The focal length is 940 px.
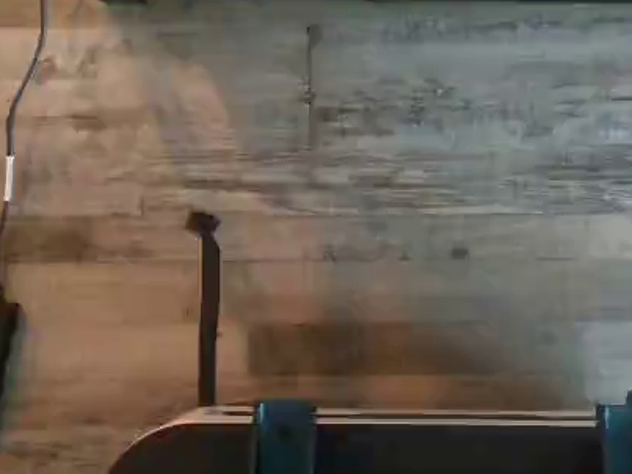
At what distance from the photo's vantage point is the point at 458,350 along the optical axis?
972 mm

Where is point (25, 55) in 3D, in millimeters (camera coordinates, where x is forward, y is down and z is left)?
(1038, -189, 304)

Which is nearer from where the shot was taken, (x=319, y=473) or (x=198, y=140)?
(x=319, y=473)

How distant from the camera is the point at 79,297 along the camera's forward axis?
3.341ft

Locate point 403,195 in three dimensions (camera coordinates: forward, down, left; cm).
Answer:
(98.8, -4.4, -9.2)

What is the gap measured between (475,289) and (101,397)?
0.41 m

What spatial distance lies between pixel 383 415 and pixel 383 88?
0.42 m

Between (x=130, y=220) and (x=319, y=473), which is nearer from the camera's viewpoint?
(x=319, y=473)

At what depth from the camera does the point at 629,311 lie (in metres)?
0.96

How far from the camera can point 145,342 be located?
39.70 inches

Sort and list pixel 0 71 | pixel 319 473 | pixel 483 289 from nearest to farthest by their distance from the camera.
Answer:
1. pixel 319 473
2. pixel 483 289
3. pixel 0 71

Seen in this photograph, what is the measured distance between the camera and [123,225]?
1.02m

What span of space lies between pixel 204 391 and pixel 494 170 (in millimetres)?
382

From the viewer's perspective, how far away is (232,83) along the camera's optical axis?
101.4 centimetres

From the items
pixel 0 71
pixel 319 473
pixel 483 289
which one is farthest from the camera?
pixel 0 71

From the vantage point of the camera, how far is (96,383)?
3.316ft

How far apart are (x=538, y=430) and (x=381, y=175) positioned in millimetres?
411

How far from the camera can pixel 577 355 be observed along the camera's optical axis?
0.96m

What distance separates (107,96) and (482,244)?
16.68 inches

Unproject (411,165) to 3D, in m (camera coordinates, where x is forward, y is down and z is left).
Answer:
(0.989, -0.075, -0.100)

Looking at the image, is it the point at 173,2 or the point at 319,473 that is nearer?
the point at 319,473

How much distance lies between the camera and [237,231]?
1.00m

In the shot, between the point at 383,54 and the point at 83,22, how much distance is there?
31.7cm
